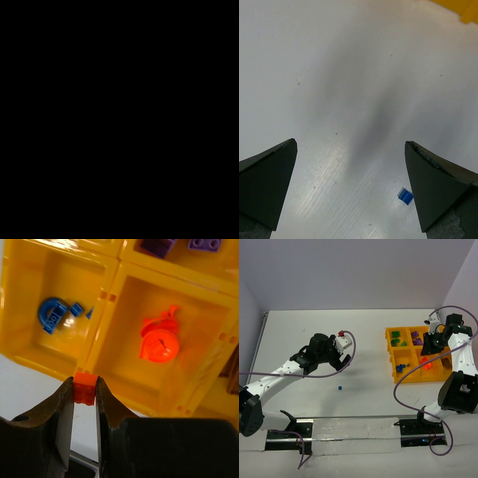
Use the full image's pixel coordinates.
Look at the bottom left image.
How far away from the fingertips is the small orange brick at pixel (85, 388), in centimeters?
~1.7 centimeters
